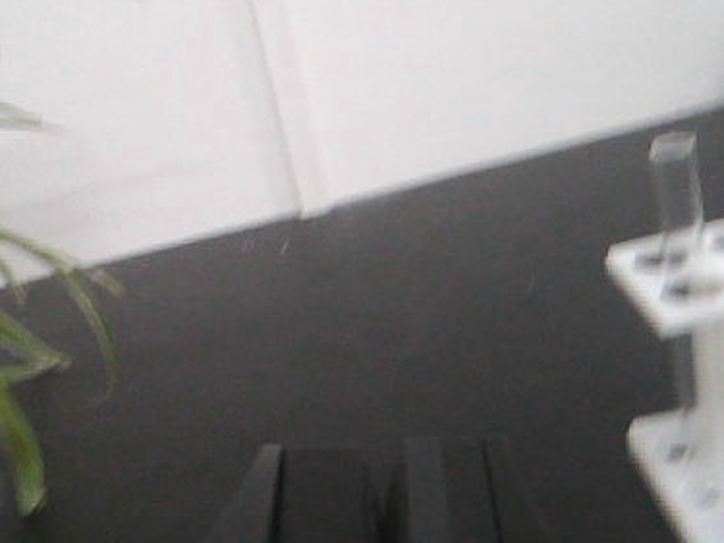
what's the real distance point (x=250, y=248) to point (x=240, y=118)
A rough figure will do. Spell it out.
One hundred twenty-two millimetres
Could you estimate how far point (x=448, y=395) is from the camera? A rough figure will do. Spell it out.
Five hundred twenty-three millimetres
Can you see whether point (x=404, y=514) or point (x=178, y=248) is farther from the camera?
Point (x=178, y=248)
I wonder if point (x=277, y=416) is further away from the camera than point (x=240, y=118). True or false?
False
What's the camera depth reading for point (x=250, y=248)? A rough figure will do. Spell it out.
Eight hundred fourteen millimetres
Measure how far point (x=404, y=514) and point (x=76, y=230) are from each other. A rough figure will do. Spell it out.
Eight hundred eight millimetres
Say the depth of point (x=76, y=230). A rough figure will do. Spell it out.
Eight hundred sixty-one millimetres
